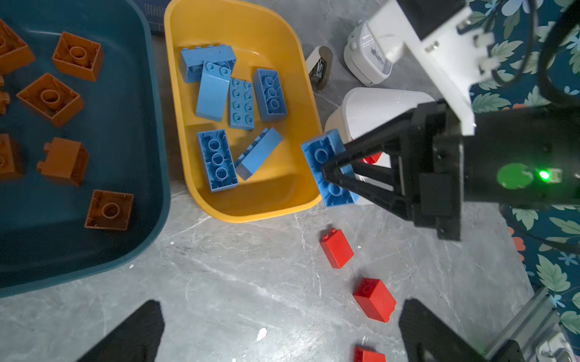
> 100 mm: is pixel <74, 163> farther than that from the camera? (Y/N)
Y
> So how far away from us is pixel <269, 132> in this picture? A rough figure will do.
303 mm
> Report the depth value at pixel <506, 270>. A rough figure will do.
533 mm
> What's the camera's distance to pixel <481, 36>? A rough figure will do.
130 mm
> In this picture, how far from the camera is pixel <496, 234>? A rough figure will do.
551 mm
